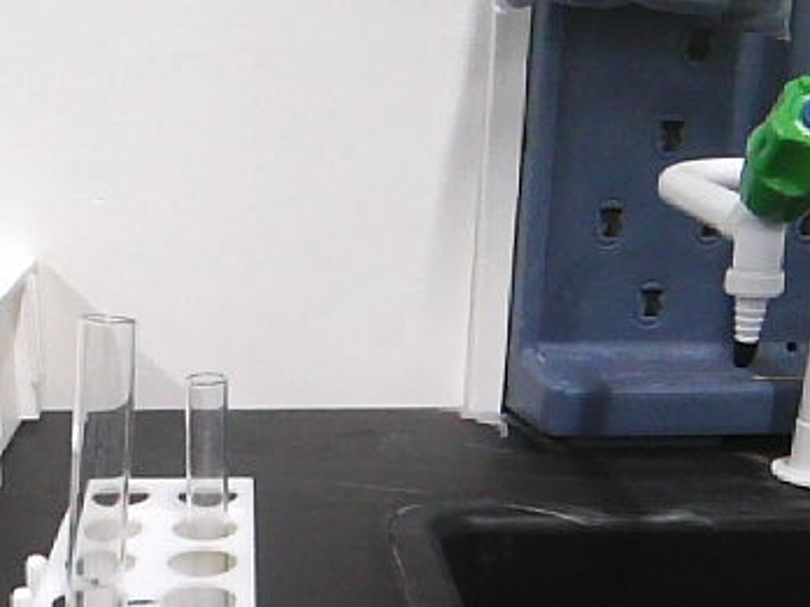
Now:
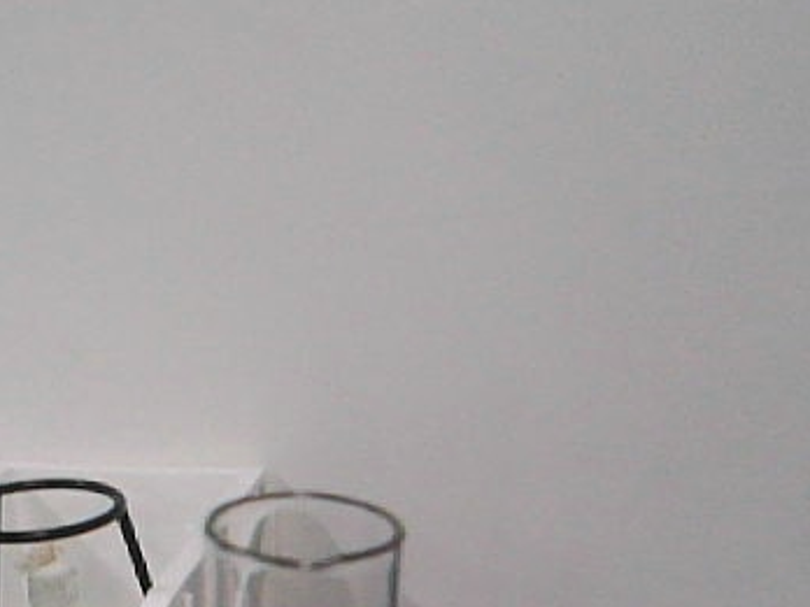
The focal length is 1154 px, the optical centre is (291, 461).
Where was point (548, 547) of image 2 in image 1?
[251, 315]
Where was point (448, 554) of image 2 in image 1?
[178, 323]
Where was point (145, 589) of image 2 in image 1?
out of view
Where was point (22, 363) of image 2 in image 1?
out of view
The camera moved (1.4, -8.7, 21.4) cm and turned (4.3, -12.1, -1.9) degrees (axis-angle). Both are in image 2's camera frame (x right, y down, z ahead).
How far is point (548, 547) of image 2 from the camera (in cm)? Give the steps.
In image 1: (251, 315)
Lens distortion: small
With the camera's turn undone = (251, 315) rotated by (-4.3, 12.1, 1.9) degrees = (500, 404)
Parallax in y = 404 − 547 = -143 px
Pixels from centre = 404 − 461 = -57 px
Depth = (focal length × move down − pixels from centre × move ahead) / parallax = (1154 × (-8.7) − (-57) × 21.4) / (-143) = (-10039.8 − (-1219.8)) / (-143) = -8820 / (-143) = 61.7 cm
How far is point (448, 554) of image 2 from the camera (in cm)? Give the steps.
In image 1: (178, 323)
Lens distortion: small
With the camera's turn undone = (178, 323) rotated by (-4.3, 12.1, 1.9) degrees = (426, 411)
Parallax in y = 411 − 554 = -143 px
Pixels from centre = 411 − 461 = -50 px
Depth = (focal length × move down − pixels from centre × move ahead) / parallax = (1154 × (-8.7) − (-50) × 21.4) / (-143) = (-10039.8 − (-1070)) / (-143) = -8969.8 / (-143) = 62.7 cm
